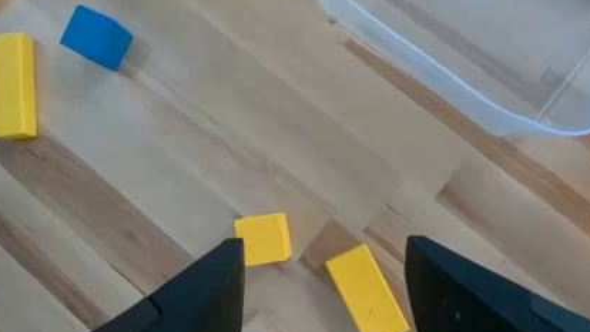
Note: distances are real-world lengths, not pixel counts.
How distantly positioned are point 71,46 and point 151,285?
0.569 ft

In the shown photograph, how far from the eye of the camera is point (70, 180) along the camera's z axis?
333 millimetres

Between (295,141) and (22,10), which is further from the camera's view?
(22,10)

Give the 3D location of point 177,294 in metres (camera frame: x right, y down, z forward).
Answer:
(-0.019, 0.021, 0.075)

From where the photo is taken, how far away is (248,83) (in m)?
0.329

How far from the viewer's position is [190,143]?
32.8 centimetres

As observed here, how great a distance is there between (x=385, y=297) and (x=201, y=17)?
0.762ft

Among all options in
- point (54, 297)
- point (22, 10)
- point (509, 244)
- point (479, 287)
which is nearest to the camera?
point (479, 287)

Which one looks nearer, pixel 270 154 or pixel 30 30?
pixel 270 154

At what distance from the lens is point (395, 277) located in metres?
0.307

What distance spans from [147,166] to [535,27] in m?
0.283

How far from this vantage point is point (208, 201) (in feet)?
1.059

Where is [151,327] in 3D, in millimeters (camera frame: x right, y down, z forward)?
(-20, 23, 64)

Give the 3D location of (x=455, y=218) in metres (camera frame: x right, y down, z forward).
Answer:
(0.106, 0.035, 0.307)

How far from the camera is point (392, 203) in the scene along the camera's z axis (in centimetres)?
31.2

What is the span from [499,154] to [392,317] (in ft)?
0.420

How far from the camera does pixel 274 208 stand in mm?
318

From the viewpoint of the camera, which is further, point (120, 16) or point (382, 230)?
point (120, 16)

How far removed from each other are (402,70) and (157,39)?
0.582ft

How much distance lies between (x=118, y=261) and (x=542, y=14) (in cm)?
33.7

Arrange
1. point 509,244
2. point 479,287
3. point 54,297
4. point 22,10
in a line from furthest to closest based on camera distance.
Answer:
point 22,10
point 54,297
point 509,244
point 479,287

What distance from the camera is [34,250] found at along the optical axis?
33.0 cm

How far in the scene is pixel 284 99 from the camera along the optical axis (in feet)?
1.068
